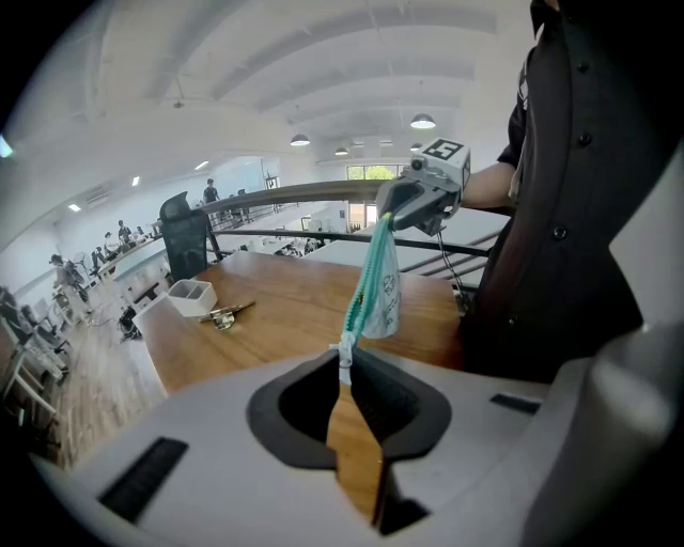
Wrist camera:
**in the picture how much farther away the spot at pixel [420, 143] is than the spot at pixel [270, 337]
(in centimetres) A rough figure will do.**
376

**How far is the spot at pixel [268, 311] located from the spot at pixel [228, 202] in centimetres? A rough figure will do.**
85

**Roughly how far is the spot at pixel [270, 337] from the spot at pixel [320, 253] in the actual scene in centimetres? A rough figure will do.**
242

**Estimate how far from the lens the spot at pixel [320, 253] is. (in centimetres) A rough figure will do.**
270

